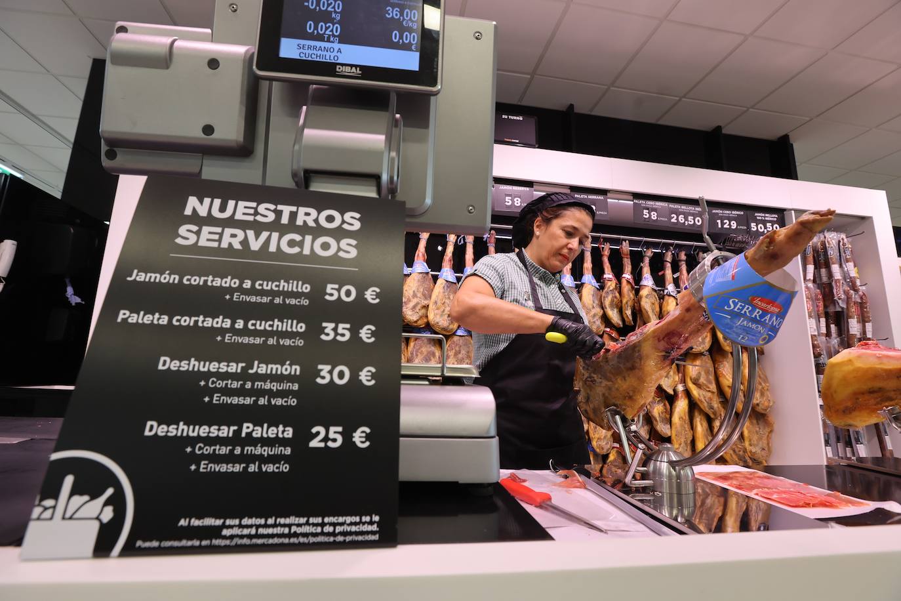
Say which is more distant from the camera: the black hairnet cap or the metal ham holder stand at 665,456. Reply in plain English.
=> Between the black hairnet cap and the metal ham holder stand at 665,456, the greater distance from the camera belongs to the black hairnet cap.
Estimate the camera's range to the sliced ham on tray at 782,490. Reply in plain English.
=> The sliced ham on tray at 782,490 is at a depth of 940 millimeters.
please estimate depth for the spot at pixel 4,195
Reply in plain English.
=> Seen from the camera, the spot at pixel 4,195 lies at a depth of 2374 millimeters.
Depth reading at the spot at pixel 252,226? Reply in plain English.
=> From the viewpoint of this photo, the spot at pixel 252,226 is 605 millimeters away.
Looking at this photo, what's the depth of the spot at pixel 471,2? Reply in plain English.
=> The camera depth at the spot at pixel 471,2 is 2847 millimeters.
How far back from the lens is the spot at pixel 294,269? Reply in plain English.
=> In this image, the depth of the spot at pixel 294,269 is roughly 589 millimeters.
